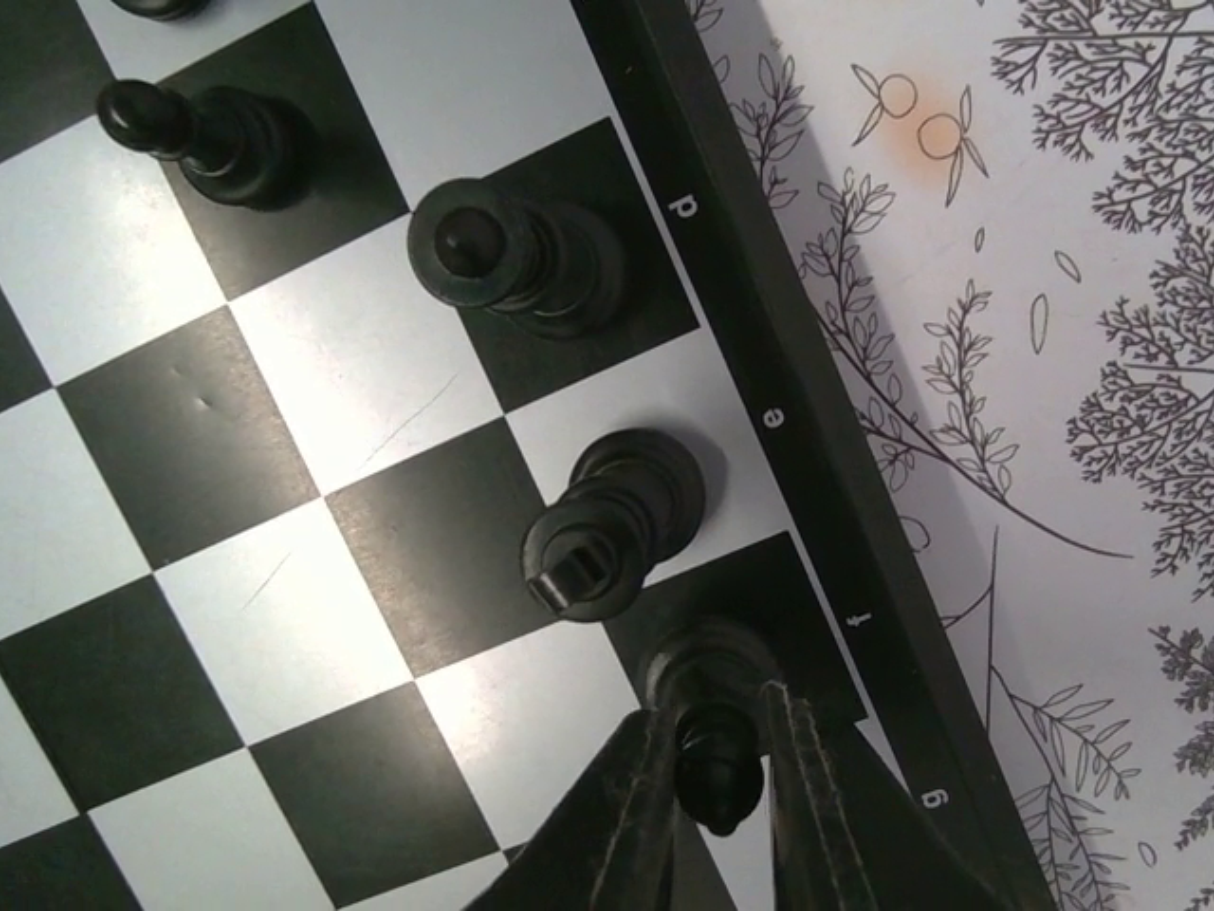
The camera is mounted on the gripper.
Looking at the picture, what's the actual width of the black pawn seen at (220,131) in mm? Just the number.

12

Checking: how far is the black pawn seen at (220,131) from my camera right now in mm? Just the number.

105

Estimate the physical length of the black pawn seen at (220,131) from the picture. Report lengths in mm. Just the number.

23

